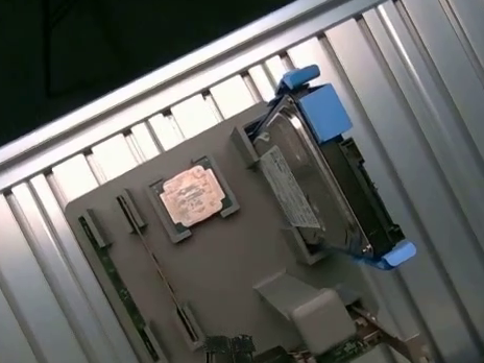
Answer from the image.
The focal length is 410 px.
Input: To grasp the silver processor chip seen at (192, 196), what opening width is needed?
Output: about 49 mm
Input: How far away from the viewer does the silver processor chip seen at (192, 196) sit?
Output: about 349 mm
